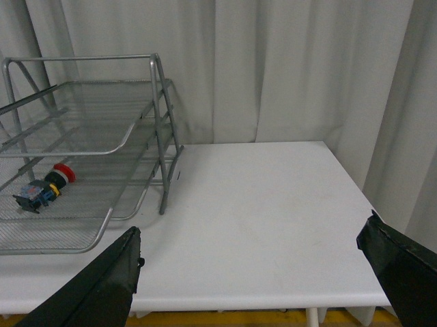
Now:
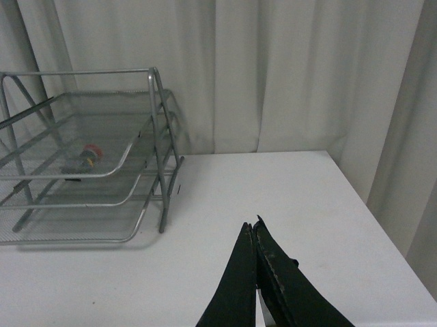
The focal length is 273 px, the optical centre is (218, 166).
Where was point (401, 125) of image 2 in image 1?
[395, 114]
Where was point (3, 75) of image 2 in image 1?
[9, 60]
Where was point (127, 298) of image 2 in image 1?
hidden
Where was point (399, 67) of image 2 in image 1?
[393, 56]
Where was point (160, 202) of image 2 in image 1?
[160, 187]
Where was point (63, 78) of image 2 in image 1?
[65, 66]
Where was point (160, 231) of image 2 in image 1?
[161, 213]
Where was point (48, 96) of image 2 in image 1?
[51, 84]
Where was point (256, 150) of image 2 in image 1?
[254, 140]
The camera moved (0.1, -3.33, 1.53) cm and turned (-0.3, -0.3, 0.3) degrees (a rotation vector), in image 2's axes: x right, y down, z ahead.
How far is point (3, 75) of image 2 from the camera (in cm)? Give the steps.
Match in image 1: (9, 60)
Lens distortion: small
Without the rotation = (9, 60) rotated by (0.3, 0.3, -0.3) degrees = (10, 60)
Shift in y = 60 − 75 = -15 px
Pixels from centre = 60 − 166 = -106 px
Depth = (focal length × move down − pixels from centre × move ahead) / shift = (273 × (-3.33) − (-106) × 1.53) / (-15) = (-909.09 − (-162.18)) / (-15) = -746.91 / (-15) = 49.8 cm
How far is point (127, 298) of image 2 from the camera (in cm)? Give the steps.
Match in image 1: hidden, so can't triangulate
Depth ≈ 38.3 cm
